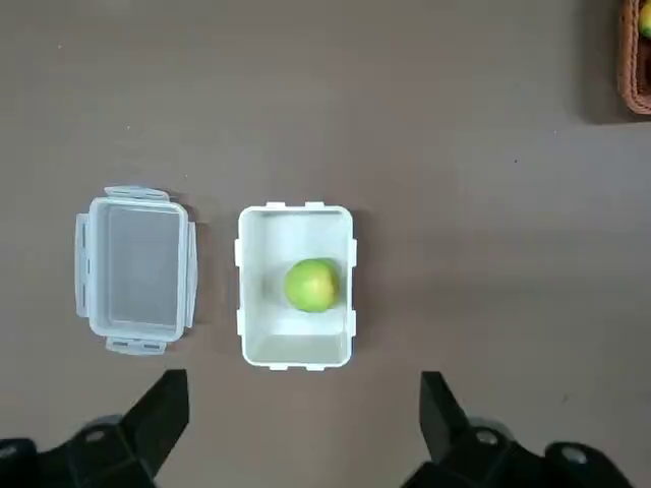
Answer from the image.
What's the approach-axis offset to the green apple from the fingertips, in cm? About 40.0 cm
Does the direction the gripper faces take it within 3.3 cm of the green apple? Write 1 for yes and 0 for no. 0
